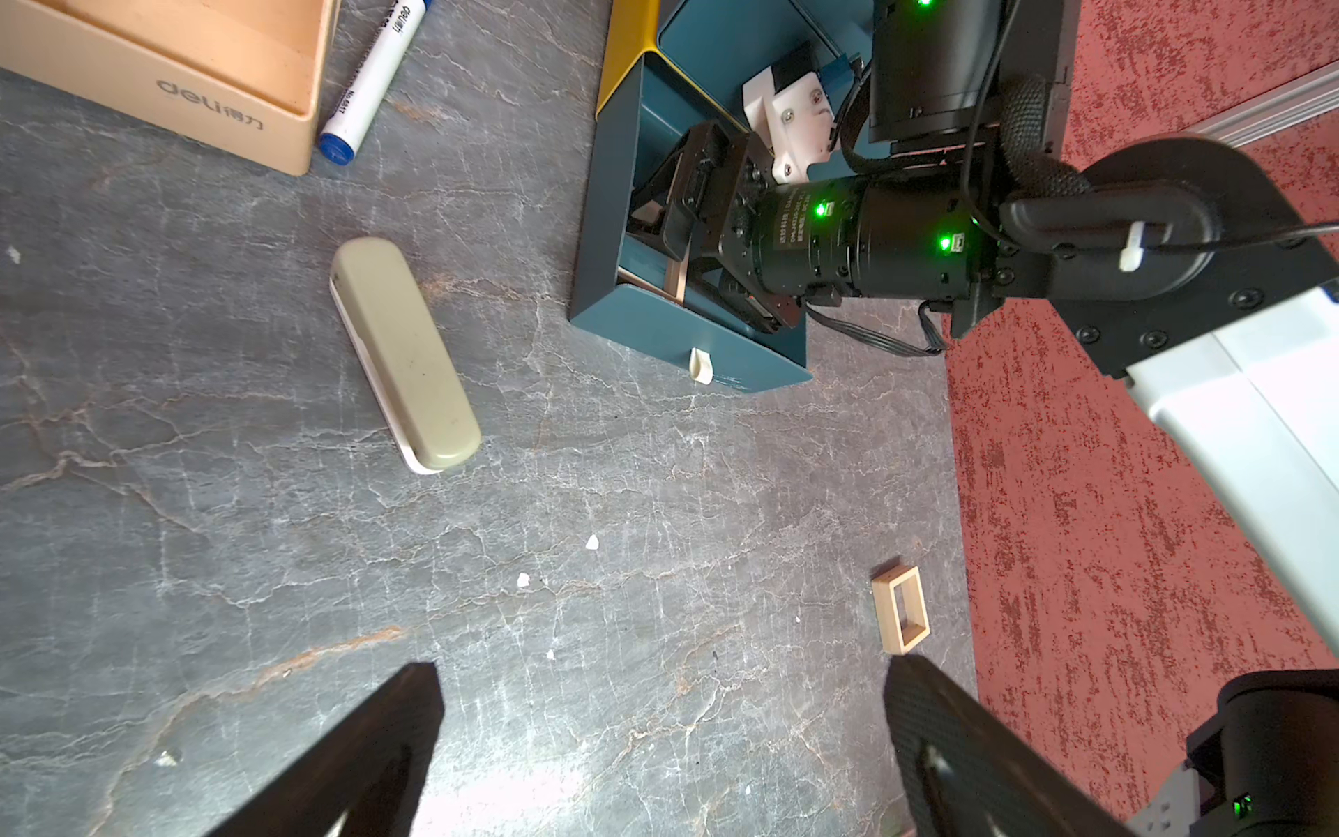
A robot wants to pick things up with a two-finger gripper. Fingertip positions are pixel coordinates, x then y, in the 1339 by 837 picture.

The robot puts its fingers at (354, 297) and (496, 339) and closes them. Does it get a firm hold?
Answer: No

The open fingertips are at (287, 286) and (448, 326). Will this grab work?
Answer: Yes

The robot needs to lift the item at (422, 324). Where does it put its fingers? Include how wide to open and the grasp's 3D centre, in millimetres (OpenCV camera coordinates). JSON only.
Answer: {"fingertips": [[313, 371], [457, 332]], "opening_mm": 68, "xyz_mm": [-136, -30, 235]}

